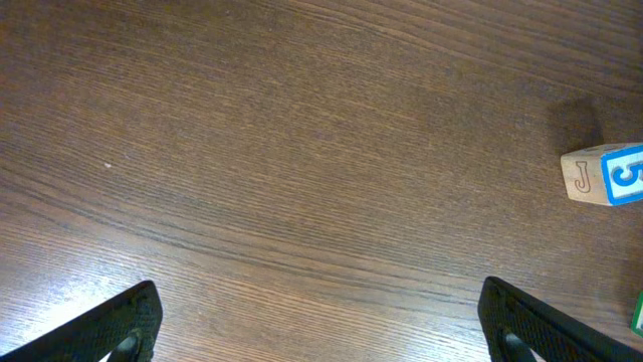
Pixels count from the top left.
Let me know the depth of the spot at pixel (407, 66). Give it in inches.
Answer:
Maybe 8 inches.
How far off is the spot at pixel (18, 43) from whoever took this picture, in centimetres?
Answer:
It's about 21 centimetres away.
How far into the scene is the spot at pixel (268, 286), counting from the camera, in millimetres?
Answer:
About 217 millimetres.
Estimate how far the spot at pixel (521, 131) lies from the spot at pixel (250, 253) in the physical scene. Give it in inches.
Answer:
About 8 inches.
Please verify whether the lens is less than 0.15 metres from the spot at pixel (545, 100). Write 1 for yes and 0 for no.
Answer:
0
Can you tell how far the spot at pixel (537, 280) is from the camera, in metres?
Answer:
Around 0.22 metres.
